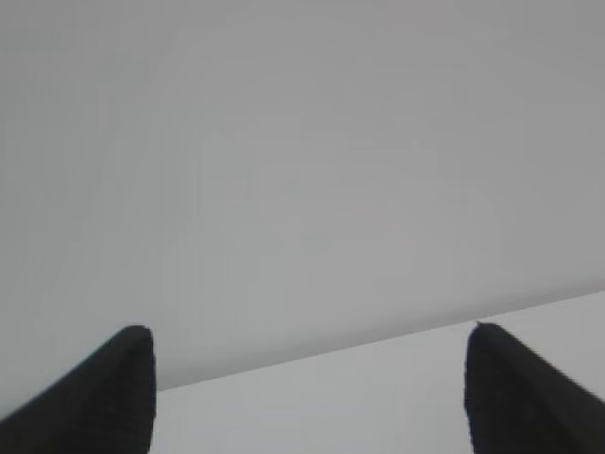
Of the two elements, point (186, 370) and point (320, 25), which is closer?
point (320, 25)

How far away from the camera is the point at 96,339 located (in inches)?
20.64

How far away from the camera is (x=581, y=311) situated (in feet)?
2.04

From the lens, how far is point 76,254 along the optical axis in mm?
481

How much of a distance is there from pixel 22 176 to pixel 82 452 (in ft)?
1.33

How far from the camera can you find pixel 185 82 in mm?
440

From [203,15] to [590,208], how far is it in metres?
0.44

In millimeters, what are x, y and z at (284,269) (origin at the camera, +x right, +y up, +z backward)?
(-17, -40, -545)

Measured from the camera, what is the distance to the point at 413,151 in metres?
0.52

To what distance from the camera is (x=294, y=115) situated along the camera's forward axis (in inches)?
18.69

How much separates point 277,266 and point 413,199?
144 mm

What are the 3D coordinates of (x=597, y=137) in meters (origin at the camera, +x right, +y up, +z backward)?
(0.290, 0.088, -0.571)

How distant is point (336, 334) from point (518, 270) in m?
0.21

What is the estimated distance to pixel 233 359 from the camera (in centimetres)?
57.7

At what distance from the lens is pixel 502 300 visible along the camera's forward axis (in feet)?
2.10

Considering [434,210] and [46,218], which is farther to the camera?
[434,210]

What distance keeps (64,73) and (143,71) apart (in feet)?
0.18

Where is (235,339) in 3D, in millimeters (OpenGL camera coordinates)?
(-65, -111, -566)

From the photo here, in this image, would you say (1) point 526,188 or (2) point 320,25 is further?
(1) point 526,188

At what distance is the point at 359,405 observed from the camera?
0.50 metres

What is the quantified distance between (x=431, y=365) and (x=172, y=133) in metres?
0.32
